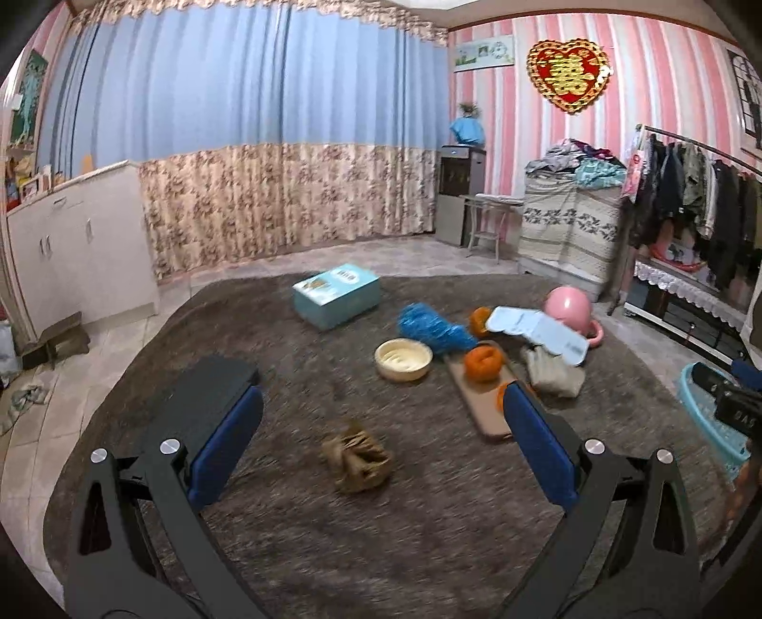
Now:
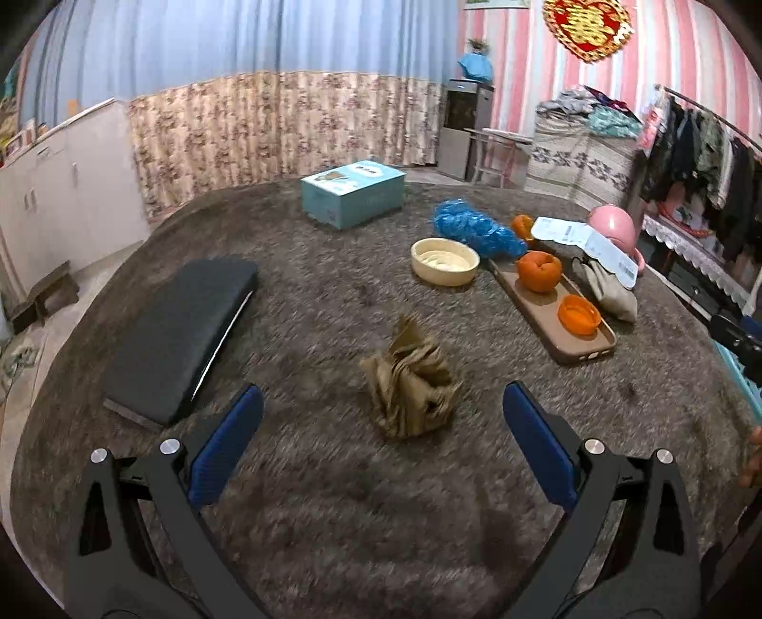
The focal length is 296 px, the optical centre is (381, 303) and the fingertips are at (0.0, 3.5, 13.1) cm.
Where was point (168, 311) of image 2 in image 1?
[189, 397]
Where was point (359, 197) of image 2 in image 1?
[339, 304]
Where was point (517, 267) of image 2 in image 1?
[464, 360]
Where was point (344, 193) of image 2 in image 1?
[325, 302]
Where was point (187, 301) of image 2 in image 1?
[203, 390]
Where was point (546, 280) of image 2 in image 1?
[485, 372]
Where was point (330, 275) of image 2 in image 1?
[312, 373]
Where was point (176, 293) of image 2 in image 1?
[194, 383]
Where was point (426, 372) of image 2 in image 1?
[360, 452]
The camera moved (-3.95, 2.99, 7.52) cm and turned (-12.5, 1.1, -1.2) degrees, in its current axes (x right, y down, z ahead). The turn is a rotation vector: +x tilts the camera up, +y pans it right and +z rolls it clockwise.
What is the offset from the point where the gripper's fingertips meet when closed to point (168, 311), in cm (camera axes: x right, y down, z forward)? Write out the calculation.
In image 1: (189, 397)
Lens distortion: too large to triangulate
Depth by eye: about 18.1 cm
Right of the camera: about -16.1 cm
Down from the camera: about 0.6 cm
Offset = (right, down, depth) - fingertips = (-16.1, 0.6, 18.1) - (0.0, 3.5, 13.1) = (-16.1, -2.9, 5.0) cm
Between the fingers? no
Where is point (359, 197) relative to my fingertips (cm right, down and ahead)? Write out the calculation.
In image 1: (339, 304)
Lens distortion: too large to triangulate
Depth by eye: about 30.5 cm
Right of the camera: about -2.4 cm
Down from the camera: about -11.4 cm
Offset = (right, down, depth) - fingertips = (-2.4, -11.4, 30.5) - (0.0, 3.5, 13.1) = (-2.4, -14.9, 17.4) cm
Between the fingers? no
